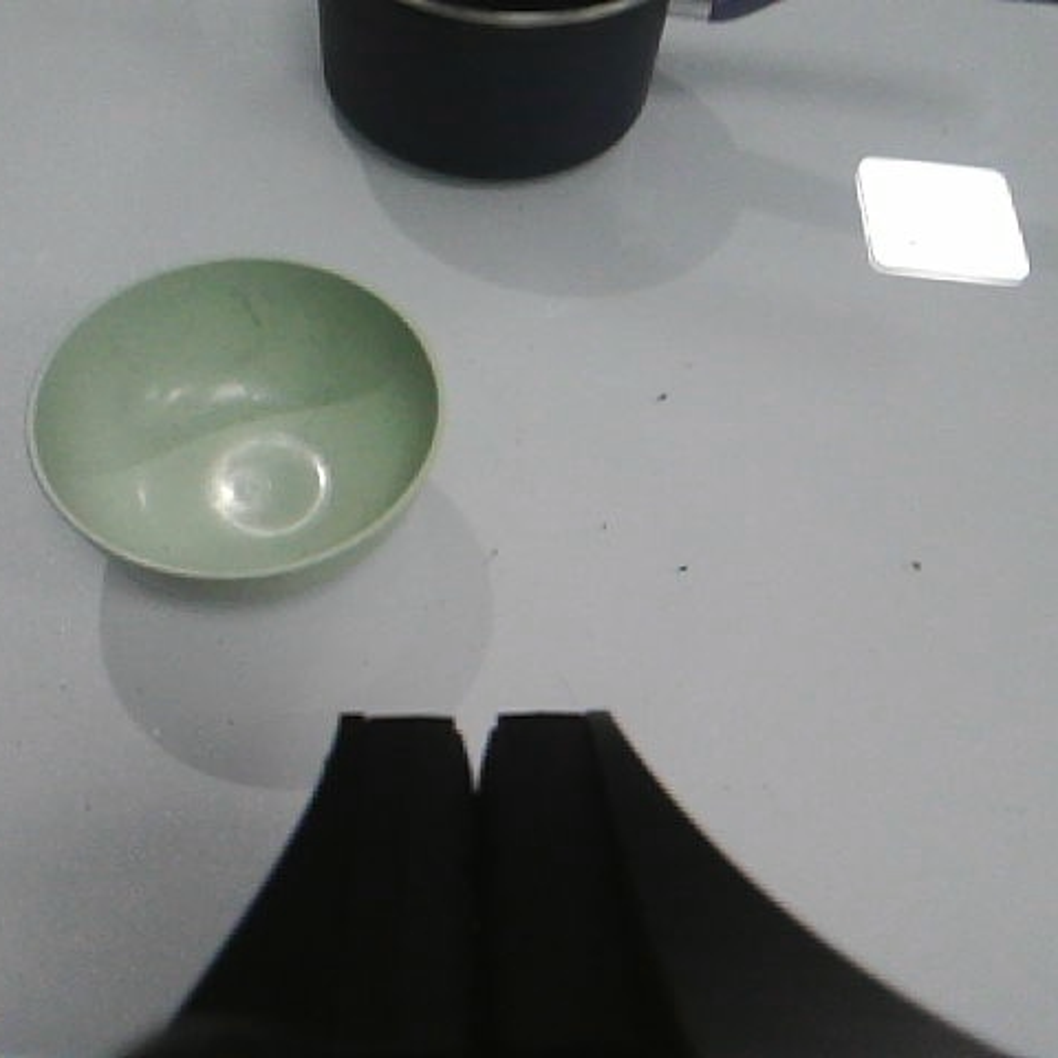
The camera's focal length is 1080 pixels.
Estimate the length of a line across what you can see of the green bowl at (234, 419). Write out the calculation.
Physical size: about 13.5 cm
Opposite edges: (29, 419), (437, 419)
Apparent size = 437 - 29 = 408 px
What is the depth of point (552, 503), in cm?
41.5
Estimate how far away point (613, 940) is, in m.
0.082
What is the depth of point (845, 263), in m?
0.496
